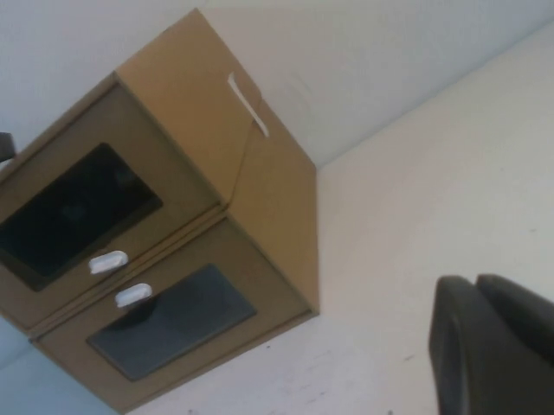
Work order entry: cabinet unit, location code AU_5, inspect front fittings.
Q: Guess how far the surface at (248, 233) is from the lens. Use mm.
A: Approx. 472 millimetres.
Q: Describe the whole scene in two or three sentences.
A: A brown, boxy cabinet-like object with dark panels and small white fittings on its front sits on the left against pale surroundings. The view is strongly tilted, and a plain pale surface fills much of the right side. A dark gripper finger or jaw shows at the lower right edge.
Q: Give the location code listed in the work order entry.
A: AU_5
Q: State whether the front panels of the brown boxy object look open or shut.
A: They look shut.
Q: What depth would a depth sensor at the camera report for the white strip @ (251, 110), in mm?
A: Approx. 663 millimetres.
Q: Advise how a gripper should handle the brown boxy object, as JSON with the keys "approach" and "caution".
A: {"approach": "move in slowly and use the white fittings on the front as likely contact points", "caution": "avoid pressing on the dark panels or knocking the brown body"}
